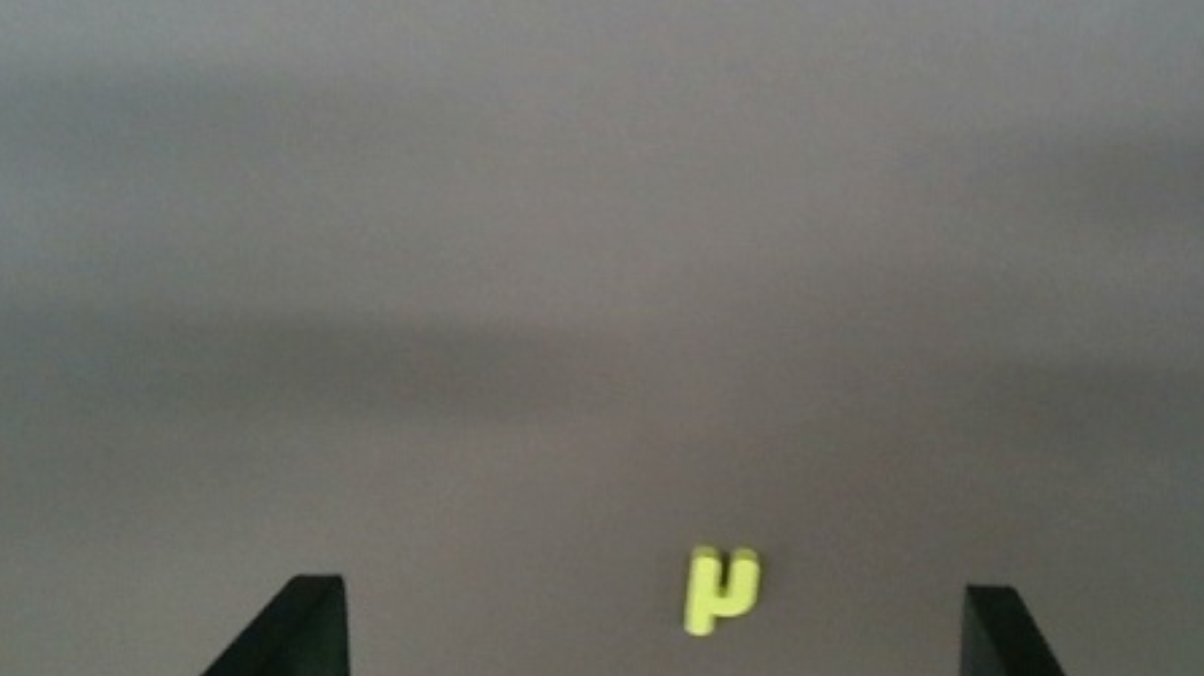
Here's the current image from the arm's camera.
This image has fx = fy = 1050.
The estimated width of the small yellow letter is 0.03 m.
